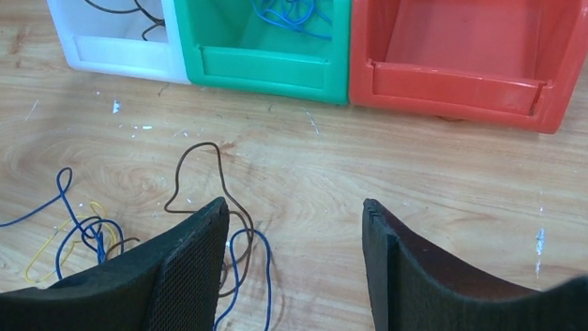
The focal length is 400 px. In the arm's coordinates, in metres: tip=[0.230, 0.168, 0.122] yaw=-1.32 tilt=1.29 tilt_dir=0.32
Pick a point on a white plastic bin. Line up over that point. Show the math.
White plastic bin: pixel (104, 47)
Where the gripper would land: (348, 260)
Gap right in the image ~ -0.177 m
Gap up in the image ~ 0.162 m
Image right, in the arm's axes = (cos(yaw), sin(yaw)) = (cos(-1.32), sin(-1.32)) = (0.248, -0.969)
Image up, in the arm's axes = (-sin(yaw), cos(yaw)) = (0.969, 0.248)
Move = gap right * image right + gap up * image up = -0.177 * (0.248, -0.969) + 0.162 * (0.969, 0.248) = (0.113, 0.212) m
Target = tip + move = (0.230, 0.168) + (0.113, 0.212) = (0.343, 0.380) m
Distance to move = sqrt(0.113**2 + 0.212**2) = 0.240 m
Lined up before the move (within 0.02 m)? 0.240 >= 0.02, so no
